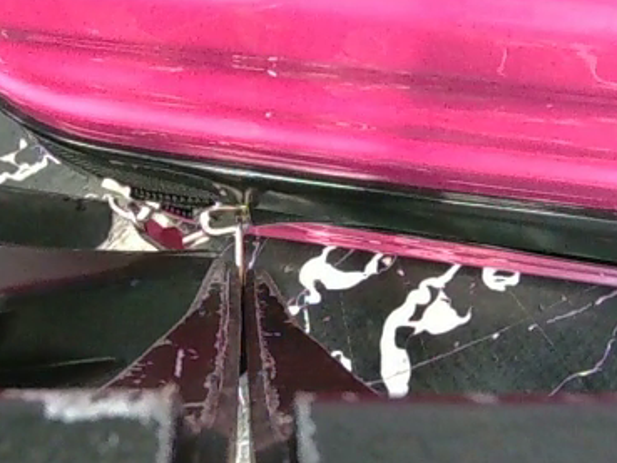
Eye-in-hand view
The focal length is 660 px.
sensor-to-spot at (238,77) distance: 0.119 meters
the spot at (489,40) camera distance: 0.101 meters
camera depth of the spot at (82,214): 0.187 meters
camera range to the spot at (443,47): 0.104 meters
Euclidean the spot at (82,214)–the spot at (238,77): 0.089 meters
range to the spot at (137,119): 0.136 meters
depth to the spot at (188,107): 0.131 meters
